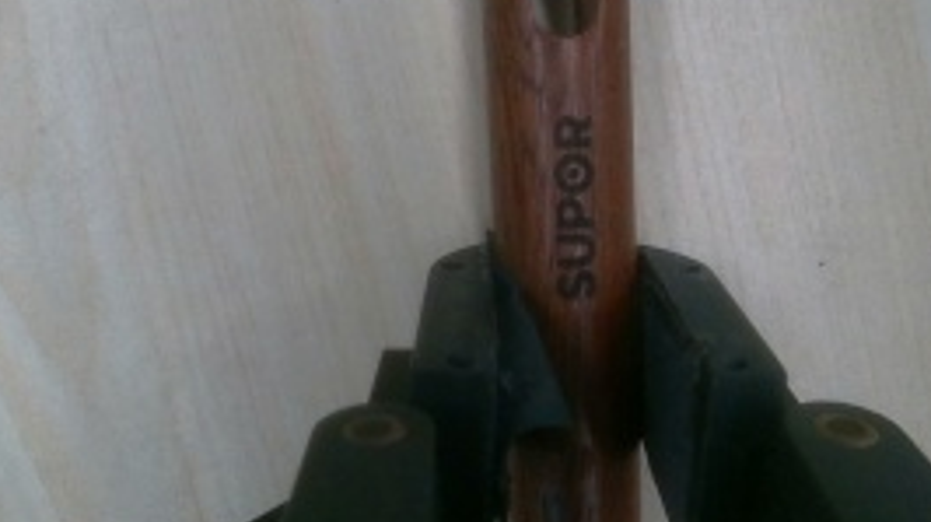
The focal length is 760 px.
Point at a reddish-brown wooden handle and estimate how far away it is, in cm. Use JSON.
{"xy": [558, 99], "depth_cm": 8.2}
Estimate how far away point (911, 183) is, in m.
0.112
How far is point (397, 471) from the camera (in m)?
0.063
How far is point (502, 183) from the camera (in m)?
0.086
